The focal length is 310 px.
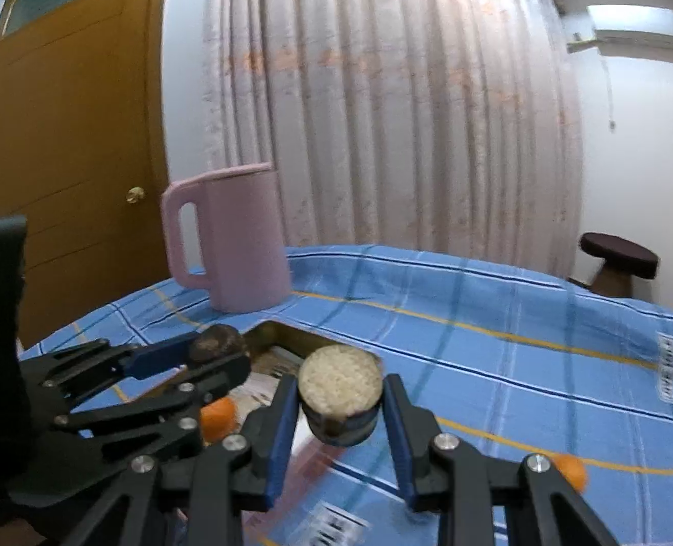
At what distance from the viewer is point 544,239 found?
178.8cm

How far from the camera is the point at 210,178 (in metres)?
0.390

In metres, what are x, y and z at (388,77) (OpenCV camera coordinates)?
(0.210, -0.817, 1.094)

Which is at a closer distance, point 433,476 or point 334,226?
point 433,476

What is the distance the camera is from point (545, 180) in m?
1.642

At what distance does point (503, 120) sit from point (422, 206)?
0.752 m

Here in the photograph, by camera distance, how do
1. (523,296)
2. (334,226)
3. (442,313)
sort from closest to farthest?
(523,296) → (442,313) → (334,226)

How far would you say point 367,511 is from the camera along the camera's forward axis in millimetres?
158

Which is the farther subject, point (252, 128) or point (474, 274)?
point (252, 128)

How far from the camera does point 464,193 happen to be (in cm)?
131.9

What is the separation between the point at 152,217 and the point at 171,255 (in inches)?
28.96

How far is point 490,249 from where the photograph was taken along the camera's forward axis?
1.557m

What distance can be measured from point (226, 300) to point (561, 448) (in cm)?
45.8

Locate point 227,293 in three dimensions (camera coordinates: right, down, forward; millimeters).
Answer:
(-162, 29, 446)

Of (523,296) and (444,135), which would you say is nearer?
(523,296)

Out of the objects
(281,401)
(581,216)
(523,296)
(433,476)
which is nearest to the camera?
(433,476)

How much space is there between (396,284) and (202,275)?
29.1cm

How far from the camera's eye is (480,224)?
1.433m

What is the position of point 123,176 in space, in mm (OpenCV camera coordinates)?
(-728, -355, 858)

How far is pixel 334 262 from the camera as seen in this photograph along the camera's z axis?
50.7cm

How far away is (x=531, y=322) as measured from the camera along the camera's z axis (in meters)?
0.320

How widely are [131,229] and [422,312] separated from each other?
1.008 metres

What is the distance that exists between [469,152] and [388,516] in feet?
4.893
